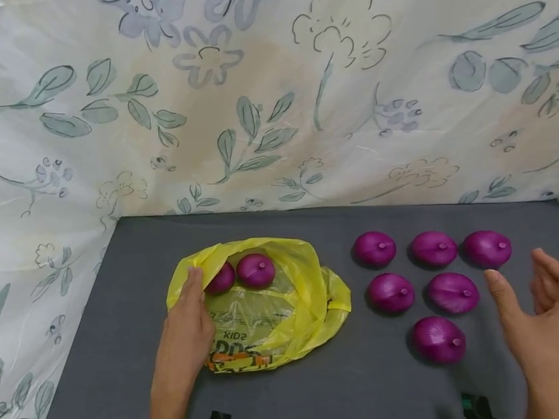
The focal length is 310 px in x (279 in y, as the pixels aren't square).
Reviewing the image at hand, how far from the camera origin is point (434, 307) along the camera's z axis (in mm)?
563

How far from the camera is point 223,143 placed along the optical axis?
1.816ft

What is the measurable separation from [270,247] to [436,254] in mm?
312

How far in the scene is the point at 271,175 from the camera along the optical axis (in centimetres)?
61.4

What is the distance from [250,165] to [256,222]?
244 mm

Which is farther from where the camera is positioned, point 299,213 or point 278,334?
point 299,213

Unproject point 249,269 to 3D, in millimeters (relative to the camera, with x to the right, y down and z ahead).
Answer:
(-56, 122, 563)

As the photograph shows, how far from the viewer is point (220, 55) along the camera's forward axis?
15.46 inches

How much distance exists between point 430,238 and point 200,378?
50.2cm

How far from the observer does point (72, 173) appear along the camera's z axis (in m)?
0.47

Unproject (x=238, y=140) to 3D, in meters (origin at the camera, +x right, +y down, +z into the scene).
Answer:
(-0.073, -0.135, 0.544)

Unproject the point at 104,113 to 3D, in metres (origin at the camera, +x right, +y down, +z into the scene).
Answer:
(-0.267, -0.164, 0.450)

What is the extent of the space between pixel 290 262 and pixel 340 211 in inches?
7.67

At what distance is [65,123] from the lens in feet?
1.31

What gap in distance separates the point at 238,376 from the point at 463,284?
1.334 ft

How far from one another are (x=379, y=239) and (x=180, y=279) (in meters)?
0.38

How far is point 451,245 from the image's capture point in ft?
2.01

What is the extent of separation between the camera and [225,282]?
57.2 cm

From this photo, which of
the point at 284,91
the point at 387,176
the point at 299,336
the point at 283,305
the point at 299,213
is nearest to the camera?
the point at 284,91

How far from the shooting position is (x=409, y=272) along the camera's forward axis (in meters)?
0.64

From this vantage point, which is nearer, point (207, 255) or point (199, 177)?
point (207, 255)

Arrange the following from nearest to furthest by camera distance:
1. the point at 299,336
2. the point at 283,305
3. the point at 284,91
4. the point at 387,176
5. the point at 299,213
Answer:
the point at 284,91 < the point at 299,336 < the point at 283,305 < the point at 387,176 < the point at 299,213
